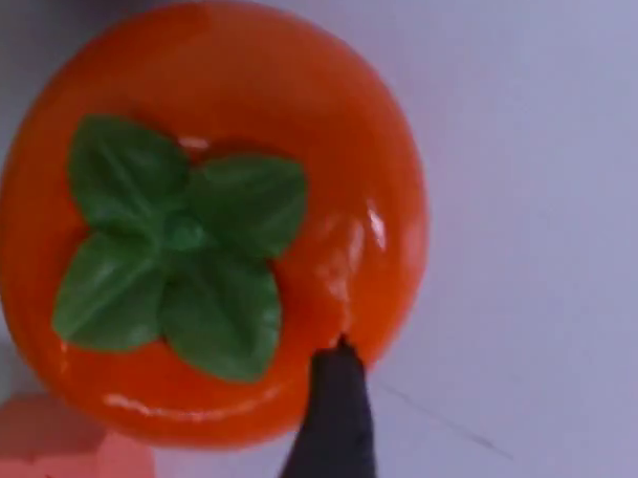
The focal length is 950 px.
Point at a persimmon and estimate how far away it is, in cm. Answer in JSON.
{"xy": [220, 70], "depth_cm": 17.0}
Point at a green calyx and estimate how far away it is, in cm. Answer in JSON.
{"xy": [169, 278], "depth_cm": 17.2}
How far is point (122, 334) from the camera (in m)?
0.173
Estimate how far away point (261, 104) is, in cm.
16.8
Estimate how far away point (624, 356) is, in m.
0.214
